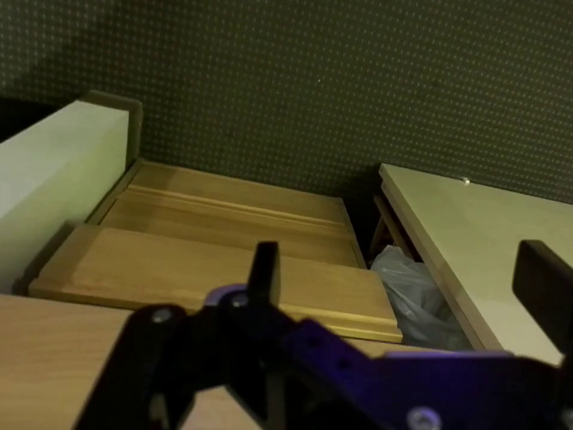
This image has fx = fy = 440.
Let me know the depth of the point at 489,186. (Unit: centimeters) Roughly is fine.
The depth is 144 cm.
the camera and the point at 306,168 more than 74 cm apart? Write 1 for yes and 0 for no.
1
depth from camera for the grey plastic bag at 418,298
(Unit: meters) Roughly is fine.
Roughly 0.96 m from the viewpoint.
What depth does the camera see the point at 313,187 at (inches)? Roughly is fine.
The camera is 57 in from the point at 313,187.
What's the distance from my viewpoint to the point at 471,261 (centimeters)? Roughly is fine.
91 cm from the camera.
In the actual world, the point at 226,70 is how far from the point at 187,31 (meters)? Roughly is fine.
They're about 0.14 m apart.
